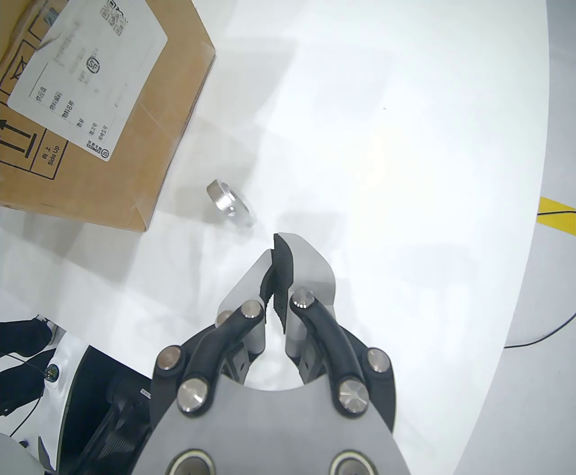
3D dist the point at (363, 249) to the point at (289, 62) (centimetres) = 22.9
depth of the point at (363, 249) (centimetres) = 21.4
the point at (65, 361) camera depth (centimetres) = 51.2
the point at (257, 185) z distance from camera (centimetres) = 23.7
